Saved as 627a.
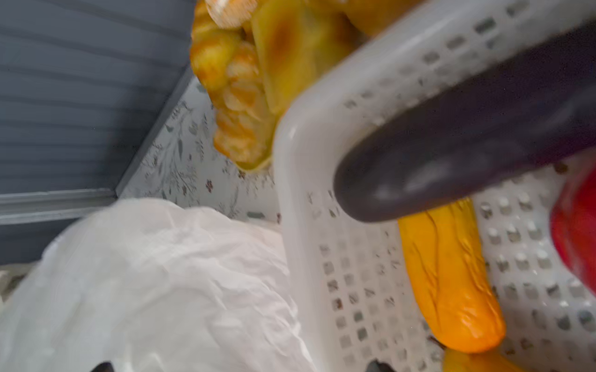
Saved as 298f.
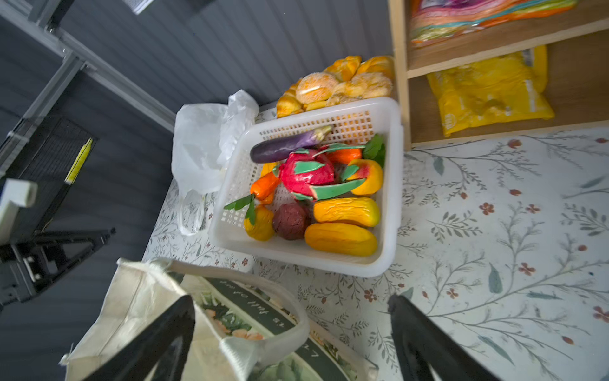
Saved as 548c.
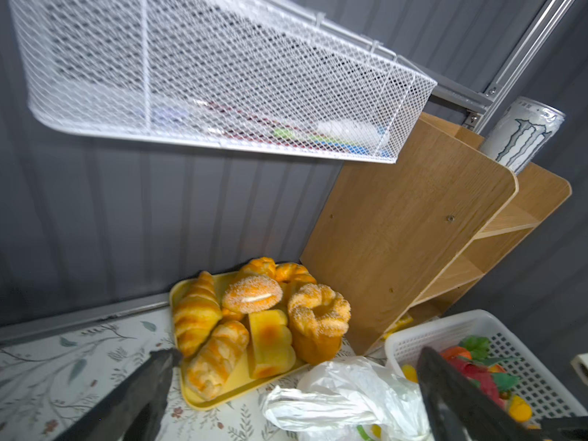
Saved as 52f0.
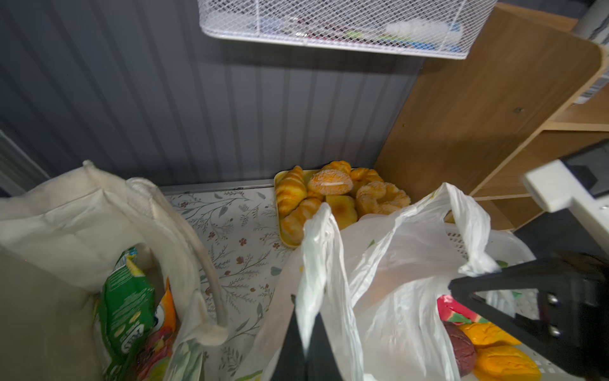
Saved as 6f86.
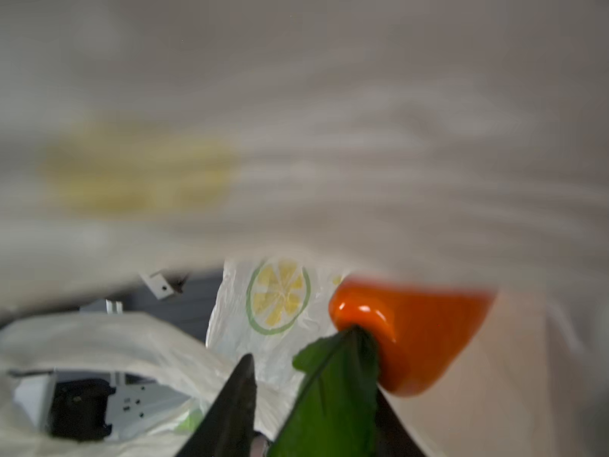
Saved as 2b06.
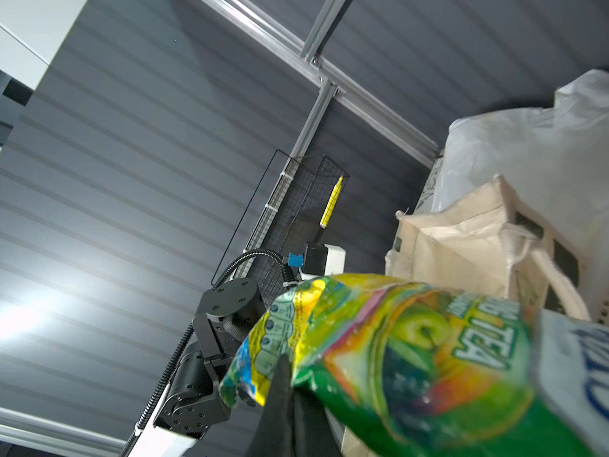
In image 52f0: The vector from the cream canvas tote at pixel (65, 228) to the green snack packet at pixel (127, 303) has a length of thirteen centimetres.
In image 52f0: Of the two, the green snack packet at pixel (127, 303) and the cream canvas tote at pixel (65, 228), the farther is the green snack packet.
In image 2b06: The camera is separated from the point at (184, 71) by sixty centimetres.
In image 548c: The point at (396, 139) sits thirty-three centimetres from the camera.
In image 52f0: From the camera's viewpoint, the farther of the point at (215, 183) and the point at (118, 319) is the point at (215, 183).
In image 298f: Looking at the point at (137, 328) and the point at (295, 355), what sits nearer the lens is the point at (295, 355).
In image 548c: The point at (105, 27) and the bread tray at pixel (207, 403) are forty-two centimetres apart.
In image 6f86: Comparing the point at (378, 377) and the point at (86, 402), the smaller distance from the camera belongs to the point at (378, 377).
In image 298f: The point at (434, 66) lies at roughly twenty-five centimetres from the camera.
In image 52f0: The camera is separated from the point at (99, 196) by twenty-five centimetres.
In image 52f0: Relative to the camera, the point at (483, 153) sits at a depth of thirty-five centimetres.
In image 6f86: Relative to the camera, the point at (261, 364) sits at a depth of twenty-seven centimetres.
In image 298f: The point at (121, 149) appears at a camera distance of seventy-three centimetres.
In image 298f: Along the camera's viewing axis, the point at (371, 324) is thirty-two centimetres out.
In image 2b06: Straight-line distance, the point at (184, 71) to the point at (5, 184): forty-four centimetres.
